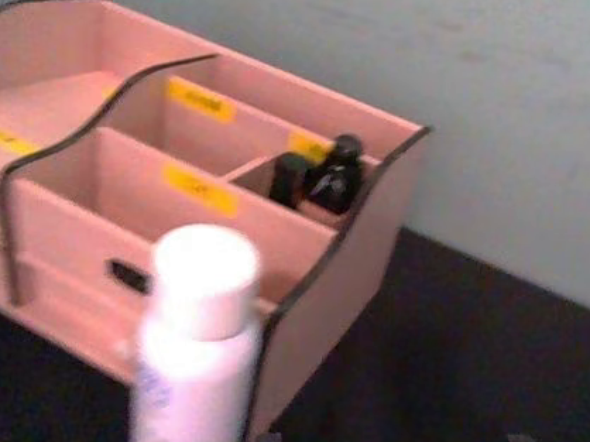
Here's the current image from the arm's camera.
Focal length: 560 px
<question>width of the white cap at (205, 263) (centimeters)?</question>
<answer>Roughly 3 centimeters.</answer>
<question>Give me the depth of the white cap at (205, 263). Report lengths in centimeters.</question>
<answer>Roughly 18 centimeters.</answer>
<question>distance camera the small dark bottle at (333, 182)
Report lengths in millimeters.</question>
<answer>Roughly 303 millimeters.</answer>
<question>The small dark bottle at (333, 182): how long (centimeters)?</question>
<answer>Roughly 4 centimeters.</answer>
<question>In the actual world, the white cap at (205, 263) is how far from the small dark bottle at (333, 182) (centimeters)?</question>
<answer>Roughly 13 centimeters.</answer>
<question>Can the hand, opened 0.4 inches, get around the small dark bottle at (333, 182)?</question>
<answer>No.</answer>
